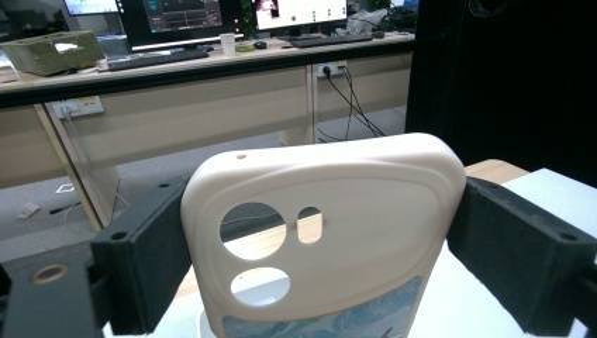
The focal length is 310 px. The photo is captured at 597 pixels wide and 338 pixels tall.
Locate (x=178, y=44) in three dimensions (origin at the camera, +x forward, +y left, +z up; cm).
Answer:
(170.2, 67.1, 70.2)

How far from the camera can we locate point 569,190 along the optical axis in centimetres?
51.5

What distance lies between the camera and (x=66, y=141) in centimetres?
137.1

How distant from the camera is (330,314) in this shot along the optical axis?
0.100 meters

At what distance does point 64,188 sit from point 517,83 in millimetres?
2554

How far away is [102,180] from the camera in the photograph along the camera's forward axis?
1703mm

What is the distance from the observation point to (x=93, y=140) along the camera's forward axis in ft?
4.738

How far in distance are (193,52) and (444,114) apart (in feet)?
4.199

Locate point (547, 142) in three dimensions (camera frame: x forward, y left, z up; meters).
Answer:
(1.095, -0.901, 0.096)

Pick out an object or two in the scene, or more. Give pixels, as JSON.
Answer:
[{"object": "cream phone case", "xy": [323, 240]}]

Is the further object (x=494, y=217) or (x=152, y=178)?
(x=152, y=178)

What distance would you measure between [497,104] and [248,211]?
50.01 inches

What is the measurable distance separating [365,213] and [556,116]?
130.7 cm

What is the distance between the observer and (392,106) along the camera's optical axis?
192.9 centimetres

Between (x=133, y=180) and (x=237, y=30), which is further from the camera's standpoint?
(x=133, y=180)

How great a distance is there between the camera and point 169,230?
7.8 cm

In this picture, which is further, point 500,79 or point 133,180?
point 133,180

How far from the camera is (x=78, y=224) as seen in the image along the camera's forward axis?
1.652 metres
